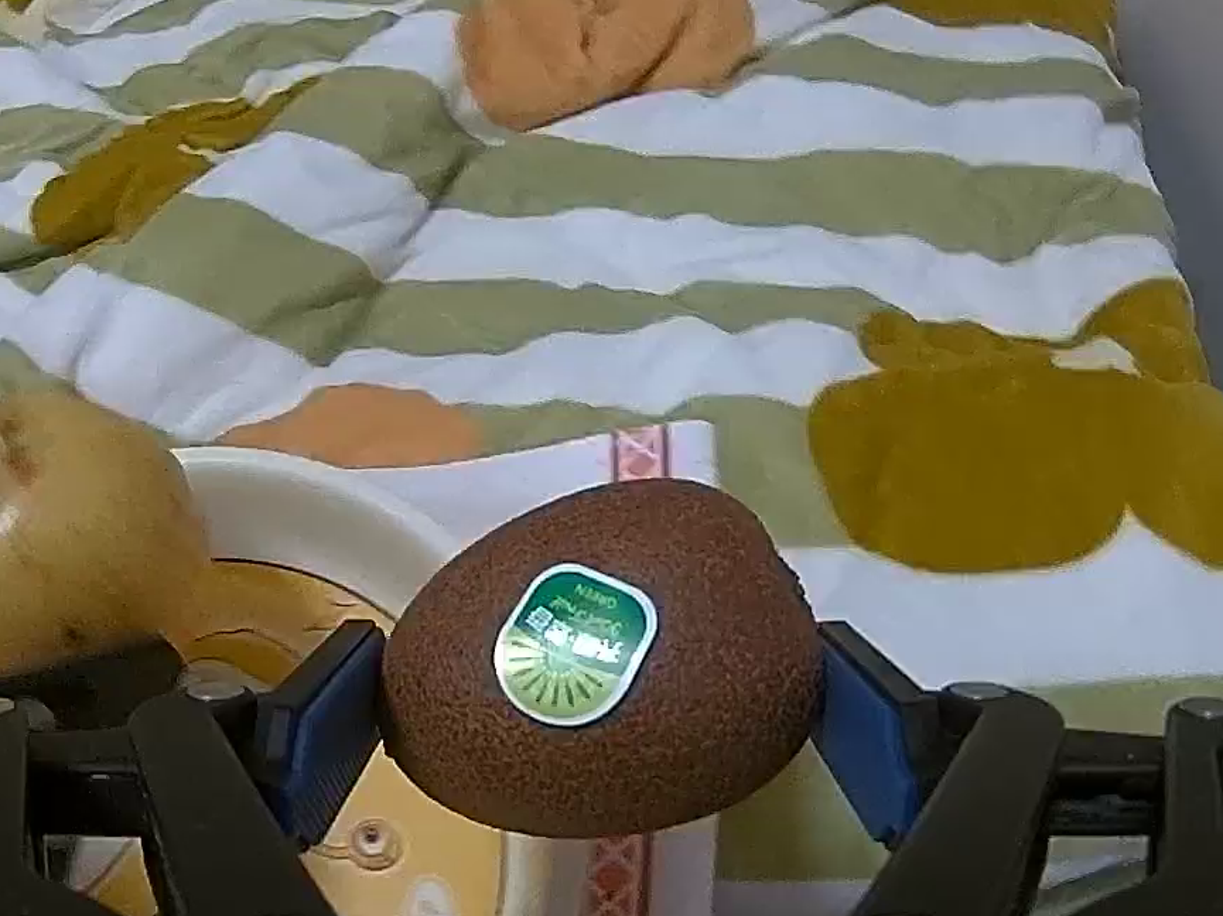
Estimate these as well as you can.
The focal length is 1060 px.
Moving the green sticker over to the plate at x=307, y=512 requires a horizontal shift in the frame to the left.
Judged by distance to the camera, the green sticker versus the plate at x=307, y=512 is closer.
